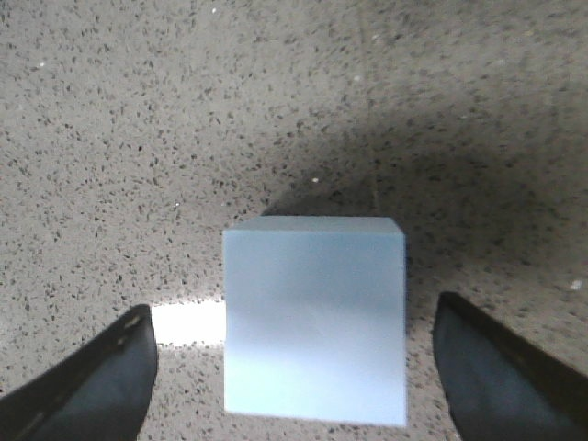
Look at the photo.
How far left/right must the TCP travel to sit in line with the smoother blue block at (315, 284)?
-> right by 0.5 cm
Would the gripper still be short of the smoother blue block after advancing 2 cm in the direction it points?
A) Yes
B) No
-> A)
